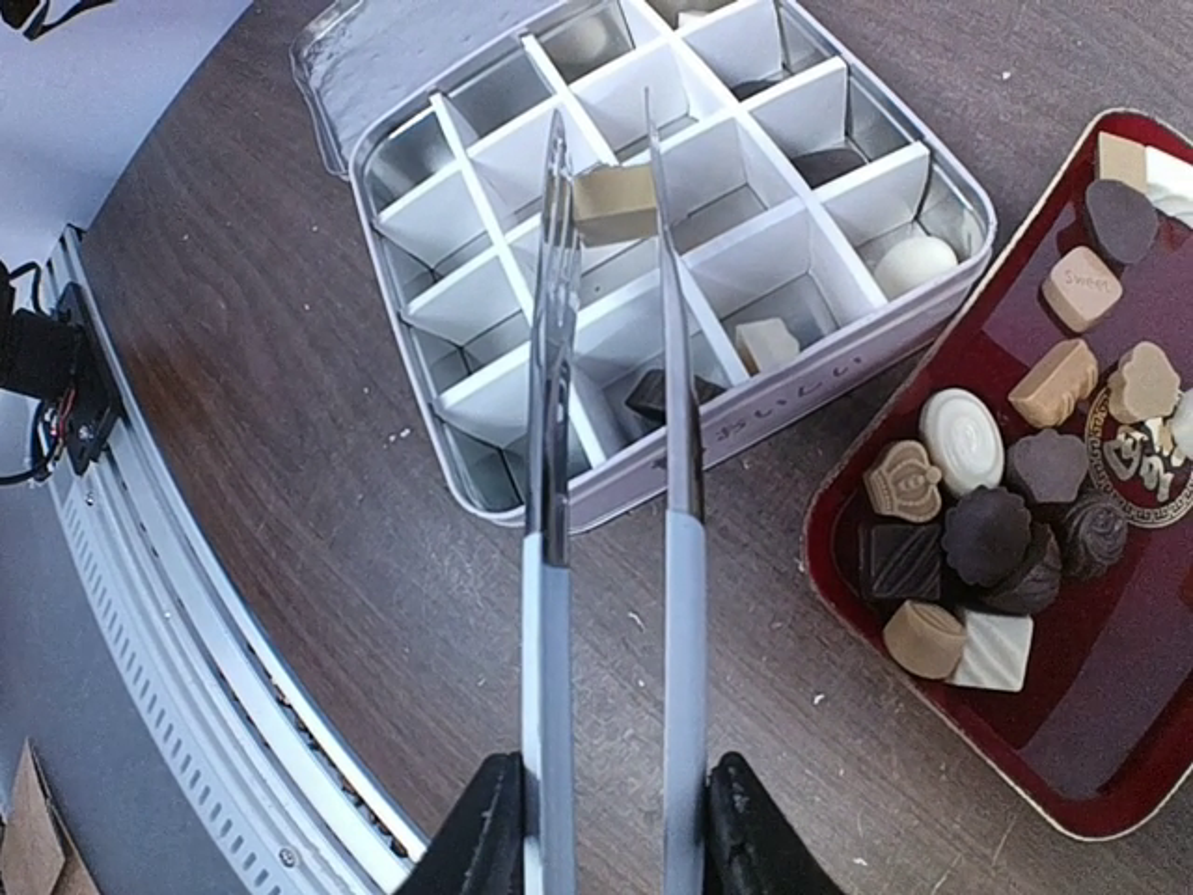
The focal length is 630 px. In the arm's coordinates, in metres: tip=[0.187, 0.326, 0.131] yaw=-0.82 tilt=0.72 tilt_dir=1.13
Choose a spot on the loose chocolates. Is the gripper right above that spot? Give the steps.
Loose chocolates: pixel (983, 537)
Going straight down, the gripper lands at: (614, 782)
Offset right in the picture ≈ 0.084 m
Offset up in the picture ≈ 0.042 m
Picture right, in the arm's axes = (cos(yaw), sin(yaw)) = (cos(-0.82), sin(-0.82)) = (0.682, -0.731)
Picture up, in the arm's axes = (-sin(yaw), cos(yaw)) = (0.731, 0.682)
Move = offset right × picture right + offset up × picture up = 0.084 × (0.682, -0.731) + 0.042 × (0.731, 0.682) = (0.088, -0.033) m
Target = tip + move = (0.187, 0.326) + (0.088, -0.033) = (0.275, 0.293) m
Length of the move = √(0.088² + (-0.033)²) = 0.094 m
Lined up (within 0.02 m)? 0.094 ≥ 0.02, so no
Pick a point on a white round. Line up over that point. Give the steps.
White round: pixel (914, 263)
Going straight down, the gripper lands at: (614, 782)
Offset right in the picture ≈ 0.075 m
Offset up in the picture ≈ 0.130 m
Picture right, in the arm's axes = (cos(yaw), sin(yaw)) = (cos(-0.82), sin(-0.82)) = (0.682, -0.731)
Picture up, in the arm's axes = (-sin(yaw), cos(yaw)) = (0.731, 0.682)
Move = offset right × picture right + offset up × picture up = 0.075 × (0.682, -0.731) + 0.130 × (0.731, 0.682) = (0.146, 0.034) m
Target = tip + move = (0.187, 0.326) + (0.146, 0.034) = (0.333, 0.360) m
Length of the move = √(0.146² + 0.034²) = 0.150 m
Already lined up (within 0.02 m)? 0.150 ≥ 0.02, so no
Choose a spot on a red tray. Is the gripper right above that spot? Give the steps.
Red tray: pixel (1100, 746)
Going straight down, the gripper lands at: (614, 782)
Offset right in the picture ≈ 0.135 m
Offset up in the picture ≈ -0.036 m (measured in the arm's xy plane; from this camera angle, the point appears above the landing spot)
Picture right, in the arm's axes = (cos(yaw), sin(yaw)) = (cos(-0.82), sin(-0.82)) = (0.682, -0.731)
Picture up, in the arm's axes = (-sin(yaw), cos(yaw)) = (0.731, 0.682)
Move = offset right × picture right + offset up × picture up = 0.135 × (0.682, -0.731) + (-0.036) × (0.731, 0.682) = (0.066, -0.123) m
Target = tip + move = (0.187, 0.326) + (0.066, -0.123) = (0.253, 0.203) m
Length of the move = √(0.066² + (-0.123)²) = 0.140 m
Lined up (within 0.02 m)? 0.140 ≥ 0.02, so no
